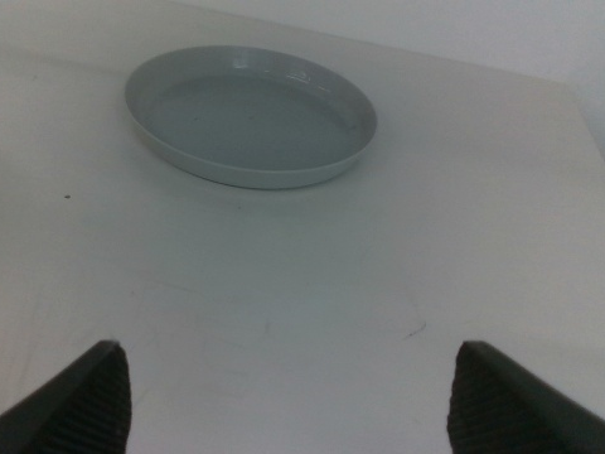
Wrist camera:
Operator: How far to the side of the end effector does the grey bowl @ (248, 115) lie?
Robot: Roughly 19 mm to the left for the grey bowl.
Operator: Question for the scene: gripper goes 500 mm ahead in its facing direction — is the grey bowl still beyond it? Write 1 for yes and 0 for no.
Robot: 0
